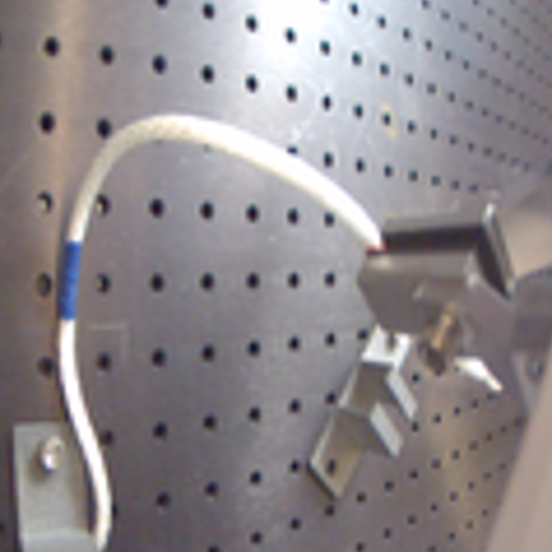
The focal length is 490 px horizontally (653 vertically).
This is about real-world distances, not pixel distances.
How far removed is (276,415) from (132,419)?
3.04 inches

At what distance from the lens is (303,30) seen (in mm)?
260

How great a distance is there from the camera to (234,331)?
23.4 cm

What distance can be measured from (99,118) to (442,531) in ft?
1.032

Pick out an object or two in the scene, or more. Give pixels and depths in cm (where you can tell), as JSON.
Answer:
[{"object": "clip", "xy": [48, 498], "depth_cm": 17.8}, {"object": "cable", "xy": [197, 132]}]

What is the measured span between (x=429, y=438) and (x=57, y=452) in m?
0.244

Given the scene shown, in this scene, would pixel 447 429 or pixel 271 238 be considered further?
pixel 447 429

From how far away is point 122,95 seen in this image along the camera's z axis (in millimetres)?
202

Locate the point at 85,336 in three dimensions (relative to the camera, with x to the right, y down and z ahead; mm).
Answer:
(-79, 19, 193)

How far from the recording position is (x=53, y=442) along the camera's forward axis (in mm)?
177

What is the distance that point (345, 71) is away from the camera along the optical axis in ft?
0.911

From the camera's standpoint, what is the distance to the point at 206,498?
8.84 inches

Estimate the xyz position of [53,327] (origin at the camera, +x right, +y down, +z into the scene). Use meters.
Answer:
(-0.091, 0.016, 0.185)

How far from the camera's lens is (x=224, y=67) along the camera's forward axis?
0.758 ft

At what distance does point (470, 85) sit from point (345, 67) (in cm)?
14.1

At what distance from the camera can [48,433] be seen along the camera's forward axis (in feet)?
0.590

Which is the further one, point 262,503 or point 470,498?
point 470,498

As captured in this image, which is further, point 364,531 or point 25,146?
point 364,531
